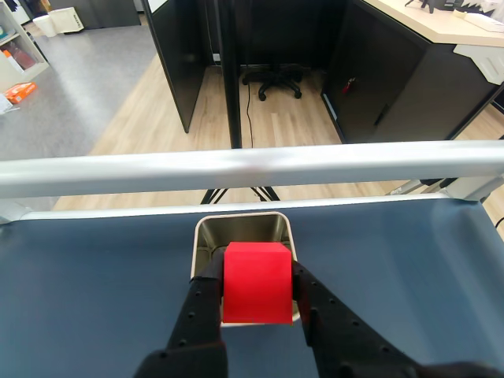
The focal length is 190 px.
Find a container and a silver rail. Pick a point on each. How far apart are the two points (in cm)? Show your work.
Container: at (245, 225), depth ≈ 18.6 cm
Silver rail: at (237, 165), depth ≈ 20.8 cm
Difference in the image plane ≈ 6.1 cm
Depth difference = 20.8 - 18.6 = 2.2 cm
Straight-line distance = √(difference in the image plane² + depth difference²) = √(6.1² + 2.2²) = 6.5 cm
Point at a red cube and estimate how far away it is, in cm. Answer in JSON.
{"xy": [256, 282], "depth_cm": 11.1}
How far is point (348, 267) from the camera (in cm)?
23.3
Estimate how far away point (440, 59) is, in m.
0.760
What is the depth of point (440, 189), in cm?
27.7
